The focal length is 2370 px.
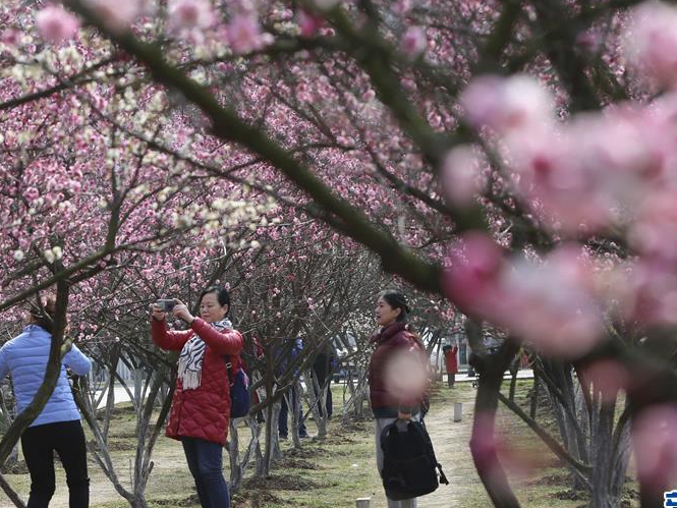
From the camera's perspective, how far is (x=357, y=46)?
15.2 ft

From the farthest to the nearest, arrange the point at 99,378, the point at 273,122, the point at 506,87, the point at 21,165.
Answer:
1. the point at 99,378
2. the point at 273,122
3. the point at 21,165
4. the point at 506,87

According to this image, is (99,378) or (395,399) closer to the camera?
(395,399)

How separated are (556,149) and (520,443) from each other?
25.2 meters

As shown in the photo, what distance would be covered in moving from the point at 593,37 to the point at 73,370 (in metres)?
9.23

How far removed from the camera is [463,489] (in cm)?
2528

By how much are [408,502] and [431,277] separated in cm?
1452

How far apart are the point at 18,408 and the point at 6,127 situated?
419 centimetres

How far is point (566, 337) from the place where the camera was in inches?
117

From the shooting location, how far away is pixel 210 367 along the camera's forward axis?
650 inches

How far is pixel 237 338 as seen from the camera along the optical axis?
1641cm

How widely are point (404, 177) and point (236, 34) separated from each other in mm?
4685

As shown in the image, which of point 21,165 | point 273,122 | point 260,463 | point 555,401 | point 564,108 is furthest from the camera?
point 260,463

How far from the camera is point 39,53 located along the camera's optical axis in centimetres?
995

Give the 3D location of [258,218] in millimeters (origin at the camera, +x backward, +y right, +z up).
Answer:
(-15822, -537, 238)

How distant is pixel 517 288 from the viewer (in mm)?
2947

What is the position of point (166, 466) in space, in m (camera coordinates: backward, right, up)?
(-33.07, -2.40, -2.97)

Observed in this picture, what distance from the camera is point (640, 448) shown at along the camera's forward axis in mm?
4141

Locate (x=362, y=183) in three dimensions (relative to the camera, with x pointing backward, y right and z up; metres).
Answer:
(-18.19, 0.19, 0.54)

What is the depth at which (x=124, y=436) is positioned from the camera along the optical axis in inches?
1727

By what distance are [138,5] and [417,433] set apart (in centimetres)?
1005

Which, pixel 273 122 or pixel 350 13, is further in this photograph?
pixel 273 122

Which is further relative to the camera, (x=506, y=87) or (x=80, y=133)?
(x=80, y=133)
